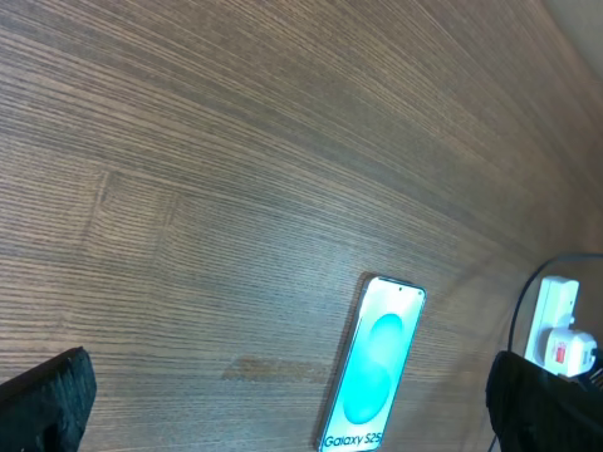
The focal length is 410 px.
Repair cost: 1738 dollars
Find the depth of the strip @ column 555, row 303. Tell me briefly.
About 47.4 cm from the camera.
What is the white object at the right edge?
It is a white power strip with a plug in it.
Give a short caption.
Smartphone lying on a brown wooden surface
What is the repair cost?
The repair cost is 1738 dollars.
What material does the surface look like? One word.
Wood
